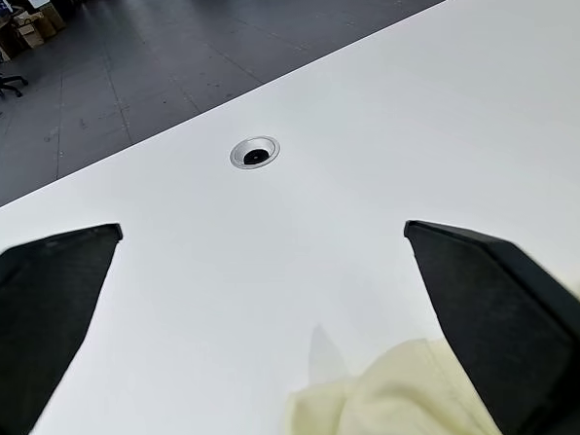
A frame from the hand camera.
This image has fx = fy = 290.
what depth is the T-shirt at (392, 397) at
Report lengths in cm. 17.0 centimetres.
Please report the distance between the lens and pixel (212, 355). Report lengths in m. 0.214 metres.
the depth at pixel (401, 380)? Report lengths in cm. 17.6 centimetres.
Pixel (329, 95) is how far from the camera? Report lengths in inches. 17.5 inches.
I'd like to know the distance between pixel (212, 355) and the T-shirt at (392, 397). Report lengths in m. 0.125 metres.
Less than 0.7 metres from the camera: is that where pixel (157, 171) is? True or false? True.
